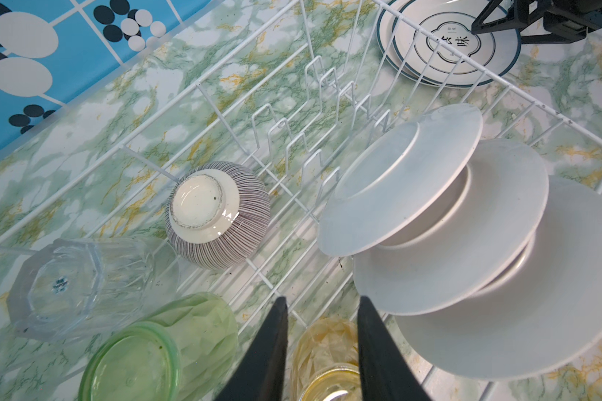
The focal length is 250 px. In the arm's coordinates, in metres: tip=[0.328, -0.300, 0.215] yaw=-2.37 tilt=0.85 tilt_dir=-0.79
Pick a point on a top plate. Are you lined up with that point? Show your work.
Top plate: pixel (403, 171)
Going straight down, the gripper lands at: (321, 287)
Error right in the image ≈ 0.060 m
Error up in the image ≈ 0.077 m
Image right, in the arm's axes = (cos(yaw), sin(yaw)) = (cos(-2.37), sin(-2.37)) = (-0.717, -0.697)
Image up, in the arm's axes = (-sin(yaw), cos(yaw)) = (0.697, -0.717)
Move = error right × image right + error up × image up = 0.060 × (-0.717, -0.697) + 0.077 × (0.697, -0.717) = (0.011, -0.097) m
Target = tip + move = (0.328, -0.300) + (0.011, -0.097) = (0.339, -0.397) m
Length of the move = √(0.011² + (-0.097)²) = 0.098 m
Lined up (within 0.02 m)? 0.098 ≥ 0.02, so no
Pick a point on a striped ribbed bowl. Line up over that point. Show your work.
Striped ribbed bowl: pixel (209, 196)
Going straight down, the gripper lands at: (321, 287)
Error right in the image ≈ -0.105 m
Error up in the image ≈ 0.078 m
Image right, in the arm's axes = (cos(yaw), sin(yaw)) = (cos(-2.37), sin(-2.37)) = (-0.717, -0.697)
Image up, in the arm's axes = (-sin(yaw), cos(yaw)) = (0.697, -0.717)
Move = error right × image right + error up × image up = -0.105 × (-0.717, -0.697) + 0.078 × (0.697, -0.717) = (0.130, 0.017) m
Target = tip + move = (0.328, -0.300) + (0.130, 0.017) = (0.458, -0.283) m
Length of the move = √(0.130² + 0.017²) = 0.131 m
Lined up before the move (within 0.02 m)? 0.131 ≥ 0.02, so no
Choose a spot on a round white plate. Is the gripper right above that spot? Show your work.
Round white plate: pixel (508, 334)
Going straight down, the gripper lands at: (321, 287)
Error right in the image ≈ 0.113 m
Error up in the image ≈ -0.020 m
Image right, in the arm's axes = (cos(yaw), sin(yaw)) = (cos(-2.37), sin(-2.37)) = (-0.717, -0.697)
Image up, in the arm's axes = (-sin(yaw), cos(yaw)) = (0.697, -0.717)
Move = error right × image right + error up × image up = 0.113 × (-0.717, -0.697) + (-0.020) × (0.697, -0.717) = (-0.095, -0.064) m
Target = tip + move = (0.328, -0.300) + (-0.095, -0.064) = (0.233, -0.364) m
Length of the move = √((-0.095)² + (-0.064)²) = 0.115 m
Lined up (within 0.02 m)? 0.115 ≥ 0.02, so no
